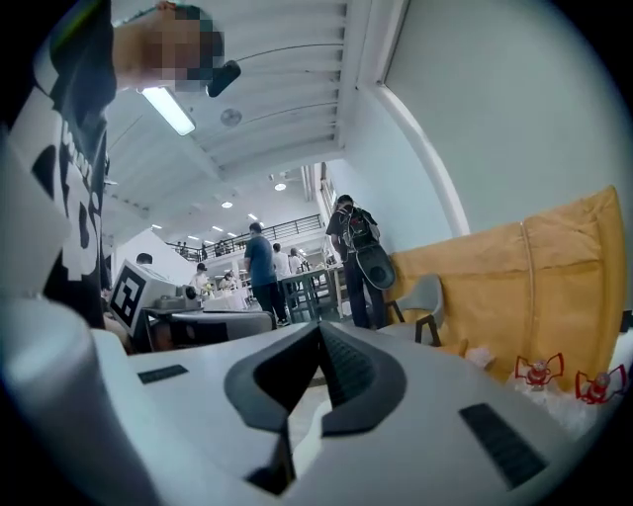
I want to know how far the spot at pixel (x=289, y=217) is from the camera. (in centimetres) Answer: It's 419.1 cm away.
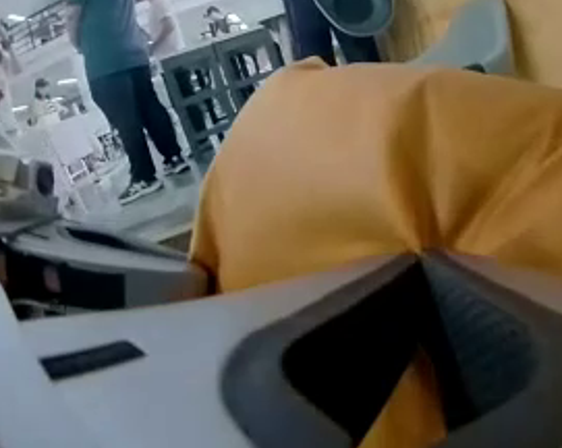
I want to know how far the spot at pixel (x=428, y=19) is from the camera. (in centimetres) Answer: It's 97.4 cm away.
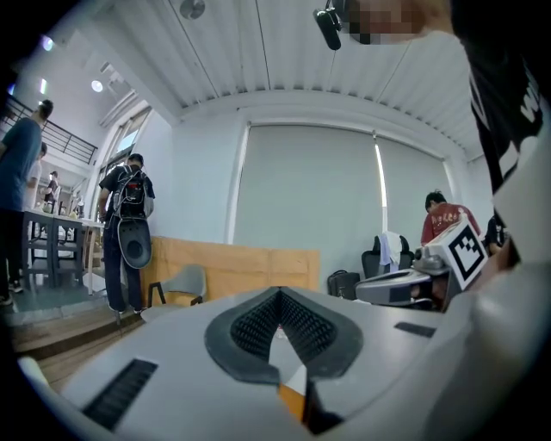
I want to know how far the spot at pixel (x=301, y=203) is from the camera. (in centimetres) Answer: It's 134.8 cm away.
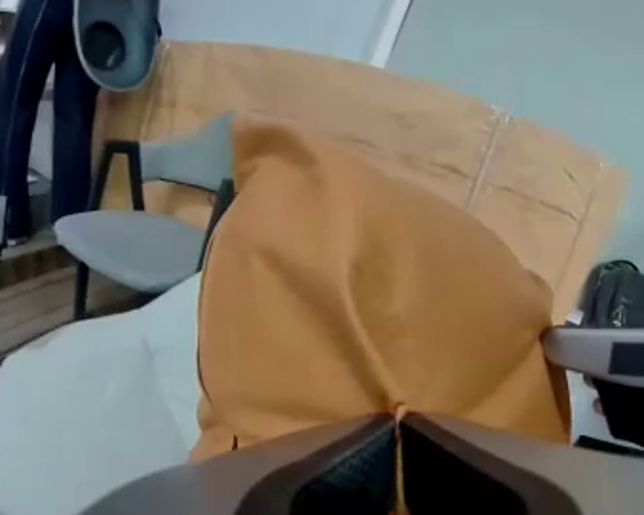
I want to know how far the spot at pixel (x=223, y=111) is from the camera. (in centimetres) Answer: It's 92.8 cm away.
